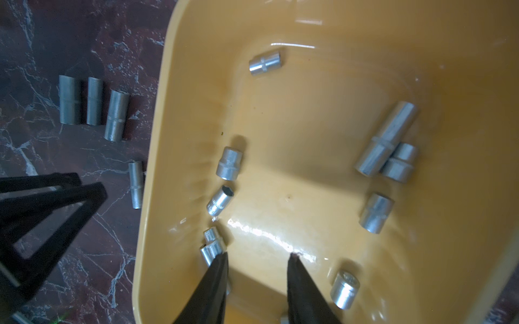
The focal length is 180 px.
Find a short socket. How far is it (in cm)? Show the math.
Position in the image: (228, 170)
Edges: (219, 160), (240, 166)
Size in pixels = √((240 − 219)² + (166 − 160)²) = 22 px
Actual size ≈ 1.8 cm
Distance from the camera = focal length × actual size / size in pixels = 180 × 1.8 / 22 = 14.7 cm
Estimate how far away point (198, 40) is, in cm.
10.2
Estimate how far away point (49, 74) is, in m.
0.220
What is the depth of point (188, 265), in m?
0.161
